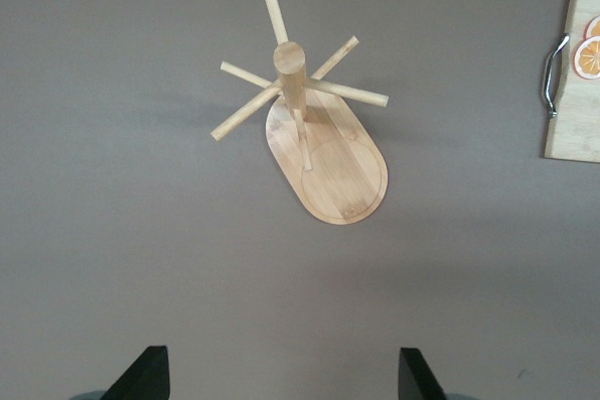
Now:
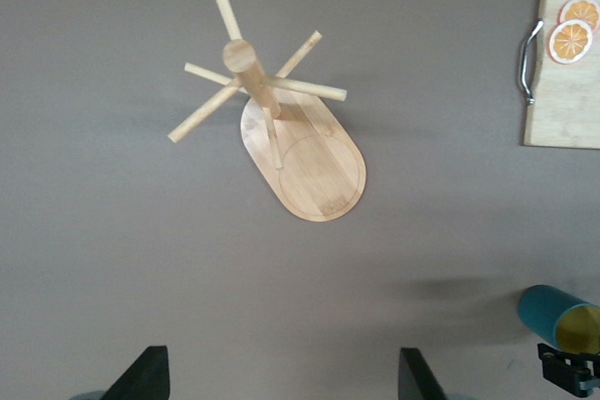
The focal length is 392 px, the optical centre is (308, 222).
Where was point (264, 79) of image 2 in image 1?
[306, 81]
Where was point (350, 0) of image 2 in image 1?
[380, 7]
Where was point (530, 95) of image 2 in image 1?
[552, 108]
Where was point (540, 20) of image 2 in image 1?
[566, 35]
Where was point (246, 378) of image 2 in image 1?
[258, 377]
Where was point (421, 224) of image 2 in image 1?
[439, 231]
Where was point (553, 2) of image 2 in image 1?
[580, 18]
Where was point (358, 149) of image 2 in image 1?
[381, 154]
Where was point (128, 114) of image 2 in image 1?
[154, 109]
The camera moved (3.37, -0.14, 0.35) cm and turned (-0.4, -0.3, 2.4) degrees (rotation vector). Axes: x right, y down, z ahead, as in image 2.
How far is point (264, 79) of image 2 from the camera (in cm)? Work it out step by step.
In image 1: (306, 81)
Lens distortion: small
Corrected for the turn = (306, 81) rotated by (0.4, 0.3, -2.4) degrees = (302, 78)
Shift in x = 302 − 264 = 38 px
Pixels from centre = 302 − 308 = -6 px
Depth = (focal length × move right − pixels from centre × move ahead) / shift = (392 × 3.37 − (-6) × 0.35) / 38 = (1321.04 − (-2.1)) / 38 = 1323.14 / 38 = 34.8 cm
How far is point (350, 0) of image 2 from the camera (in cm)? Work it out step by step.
In image 1: (380, 7)
Lens distortion: small
Corrected for the turn = (380, 7) rotated by (0.4, 0.3, -2.4) degrees = (373, 0)
Shift in x = 373 − 350 = 23 px
Pixels from centre = 373 − 308 = 65 px
Depth = (focal length × move right − pixels from centre × move ahead) / shift = (392 × 3.37 − 65 × 0.35) / 23 = (1321.04 − 22.75) / 23 = 1298.29 / 23 = 56.4 cm
